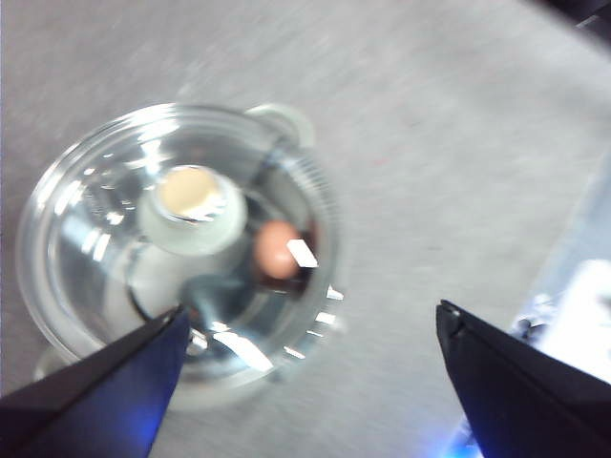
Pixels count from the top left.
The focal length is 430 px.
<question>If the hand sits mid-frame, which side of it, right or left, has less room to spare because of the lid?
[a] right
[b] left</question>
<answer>[b] left</answer>
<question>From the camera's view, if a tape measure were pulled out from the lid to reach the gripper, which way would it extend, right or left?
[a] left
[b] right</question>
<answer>[b] right</answer>
